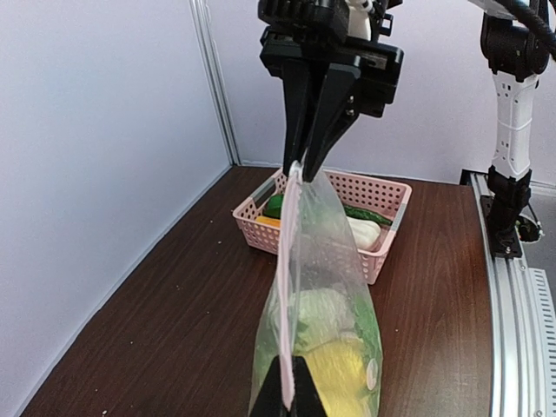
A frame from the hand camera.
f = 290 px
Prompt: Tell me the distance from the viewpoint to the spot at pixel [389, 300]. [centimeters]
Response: About 44.1 cm

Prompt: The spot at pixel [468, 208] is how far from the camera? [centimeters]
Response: About 57.7 cm

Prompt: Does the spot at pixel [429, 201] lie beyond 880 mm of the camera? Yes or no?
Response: No

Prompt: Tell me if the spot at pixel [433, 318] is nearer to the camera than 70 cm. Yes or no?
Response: Yes

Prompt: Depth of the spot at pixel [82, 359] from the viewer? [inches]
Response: About 16.1 in

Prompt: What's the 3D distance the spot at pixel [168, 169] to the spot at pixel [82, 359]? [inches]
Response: About 19.4 in

